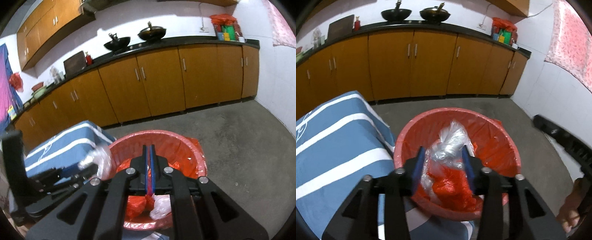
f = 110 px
Operator: How long would a straight line from point 205,71 to point 72,96 be in inches? Tell me briefly.
Robot: Around 56.3 in, point to point.
Operator: distance camera point 209,164
I need it in inches. Tell me briefly.
Robot: Roughly 26.3 in.
Operator: From the camera's point of view, which is nearer: point 83,157 or point 240,127? Tell me briefly.
Robot: point 83,157
Operator: Determine the distance from point 144,190 to point 209,164. I need it in inches. Tell me briefly.
Robot: Close to 30.9 in.
Operator: Point 205,71 is it farther from camera than point 144,190? (yes/no)
Robot: yes
Operator: Say the depth of point 125,38. I need it in inches. Tell me briefly.
Robot: Point 125,38 sits about 36.5 in away.
Operator: is point 72,96 closer than 90 in to the camera
(yes/no)
Robot: yes
Operator: distance point 83,157 and point 240,127
I need it in inches. Tell me briefly.
Robot: Roughly 47.6 in in a straight line.
